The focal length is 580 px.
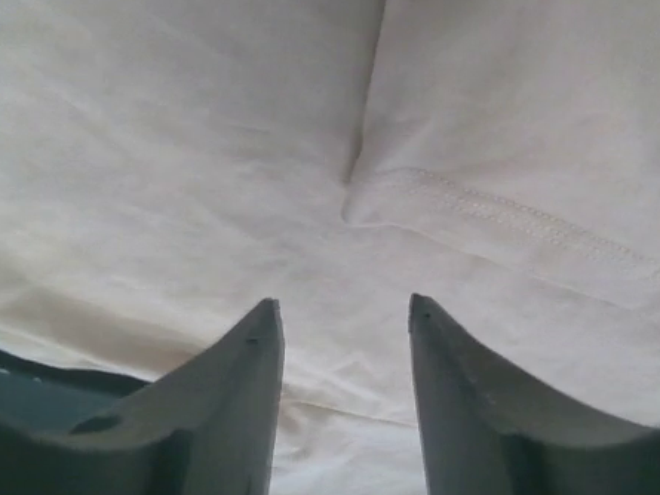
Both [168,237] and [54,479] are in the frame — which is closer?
[54,479]

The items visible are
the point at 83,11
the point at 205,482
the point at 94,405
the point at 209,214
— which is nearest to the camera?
the point at 205,482

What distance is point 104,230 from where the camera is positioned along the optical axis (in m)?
0.20

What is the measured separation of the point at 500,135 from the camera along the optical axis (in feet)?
0.53

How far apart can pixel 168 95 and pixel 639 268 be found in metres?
0.16

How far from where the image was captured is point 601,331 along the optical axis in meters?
0.21

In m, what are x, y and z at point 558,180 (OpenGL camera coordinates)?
(0.068, 0.020, -0.168)

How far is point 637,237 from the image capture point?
179 mm

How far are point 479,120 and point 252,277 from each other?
9.3cm

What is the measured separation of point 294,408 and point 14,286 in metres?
0.12

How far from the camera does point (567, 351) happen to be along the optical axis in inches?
8.39

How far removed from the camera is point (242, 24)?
0.488 feet

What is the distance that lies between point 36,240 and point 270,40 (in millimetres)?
112

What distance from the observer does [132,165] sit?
0.584 feet

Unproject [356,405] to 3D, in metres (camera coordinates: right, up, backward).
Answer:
(0.011, -0.065, -0.240)

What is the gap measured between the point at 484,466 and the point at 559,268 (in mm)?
139

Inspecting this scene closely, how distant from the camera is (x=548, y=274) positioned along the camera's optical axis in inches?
7.53

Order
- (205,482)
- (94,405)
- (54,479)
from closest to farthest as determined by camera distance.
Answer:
(54,479) → (205,482) → (94,405)

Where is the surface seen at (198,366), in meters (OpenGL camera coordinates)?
(-0.022, -0.020, -0.099)

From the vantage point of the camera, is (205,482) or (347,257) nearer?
(205,482)

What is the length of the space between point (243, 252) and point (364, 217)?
43 millimetres

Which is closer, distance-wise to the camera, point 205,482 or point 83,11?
point 205,482

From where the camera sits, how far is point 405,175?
172mm
